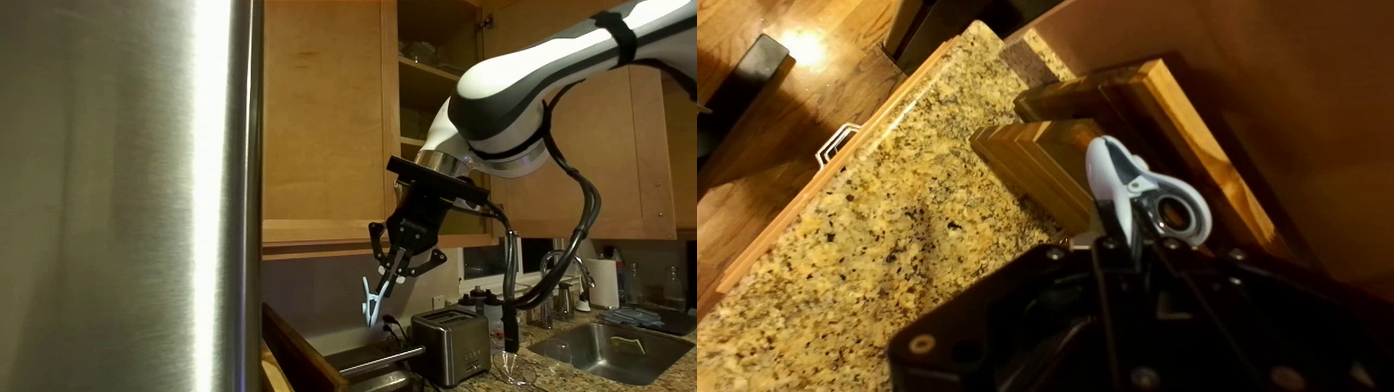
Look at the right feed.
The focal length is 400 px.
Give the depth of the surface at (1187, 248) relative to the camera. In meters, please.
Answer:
I'd say 0.127m.
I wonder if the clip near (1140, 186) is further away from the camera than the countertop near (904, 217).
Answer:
nope
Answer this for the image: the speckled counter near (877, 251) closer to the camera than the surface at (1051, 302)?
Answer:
nope
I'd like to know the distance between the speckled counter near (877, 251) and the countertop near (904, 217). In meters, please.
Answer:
About 0.058m, straight-line.
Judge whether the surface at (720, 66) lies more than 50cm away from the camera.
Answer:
yep
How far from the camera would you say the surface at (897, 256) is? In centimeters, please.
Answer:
Depth: 56.5cm.
